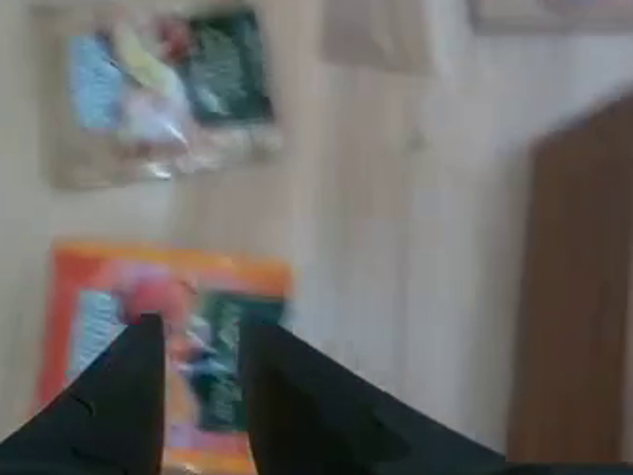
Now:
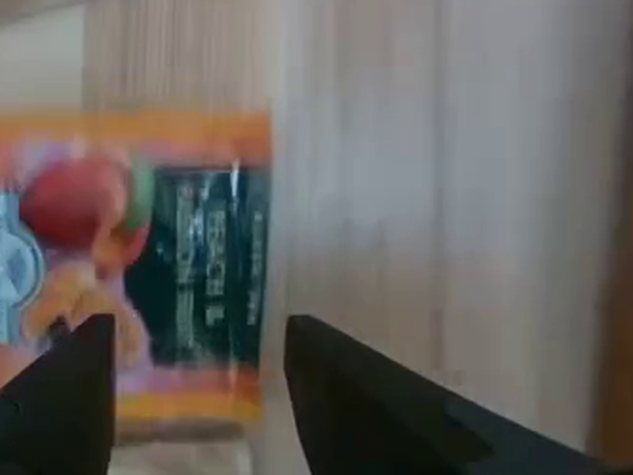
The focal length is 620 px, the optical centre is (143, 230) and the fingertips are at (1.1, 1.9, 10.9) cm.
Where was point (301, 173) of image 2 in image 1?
[307, 310]
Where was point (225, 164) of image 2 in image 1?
[257, 293]
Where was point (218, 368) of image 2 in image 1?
[238, 437]
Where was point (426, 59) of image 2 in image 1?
[393, 245]
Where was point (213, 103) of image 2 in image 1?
[253, 253]
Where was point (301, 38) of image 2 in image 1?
[314, 220]
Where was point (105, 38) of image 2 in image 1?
[186, 204]
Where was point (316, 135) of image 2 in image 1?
[319, 284]
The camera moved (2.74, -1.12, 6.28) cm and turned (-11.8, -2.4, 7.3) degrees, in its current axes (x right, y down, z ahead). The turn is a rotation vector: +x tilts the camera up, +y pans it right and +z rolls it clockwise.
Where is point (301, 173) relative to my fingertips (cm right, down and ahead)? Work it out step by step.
Match in image 1: (307, 310)
Lens distortion: small
Corrected for the turn = (307, 310) rotated by (11.8, 2.4, -7.3) degrees = (336, 159)
Shift in x = 336 - 301 = 35 px
Pixels from centre = 336 - 143 = 193 px
Depth = (focal length * move right - pixels from centre * move ahead) / shift = (620 * 2.74 - 193 * 6.28) / 35 = (1698.8 - 1212.04) / 35 = 486.76 / 35 = 13.9 cm
Right of the camera = (x - centre x) * depth / focal length = (301 - 143) * 13.9 / 620 = 3.5 cm
Down from the camera = (y - centre y) * depth / focal length = (173 - 230) * 13.9 / 620 = -1.3 cm
From the fingertips = (right, down, depth) - fingertips = (3.5, -1.3, 13.9) - (1.1, 1.9, 10.9) = (2.4, -3.2, 3.0) cm
Between the fingers? no
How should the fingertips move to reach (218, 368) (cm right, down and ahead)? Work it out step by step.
Match in image 1: (238, 437)
Lens distortion: small
Corrected for the turn = (238, 437) rotated by (11.8, 2.4, -7.3) degrees = (277, 289)
Shift in y = 289 - 368 = -79 px
Pixels from centre = 289 - 230 = 59 px
Depth = (focal length * move down - pixels from centre * move ahead) / shift = (620 * (-1.12) - 59 * 6.28) / (-79) = (-694.4 - 370.52) / (-79) = -1064.92 / (-79) = 13.5 cm
Right of the camera = (x - centre x) * depth / focal length = (218 - 143) * 13.5 / 620 = 1.6 cm
Down from the camera = (y - centre y) * depth / focal length = (368 - 230) * 13.5 / 620 = 3.0 cm
From the fingertips = (right, down, depth) - fingertips = (1.6, 3.0, 13.5) - (1.1, 1.9, 10.9) = (0.5, 1.1, 2.6) cm
Between the fingers? no
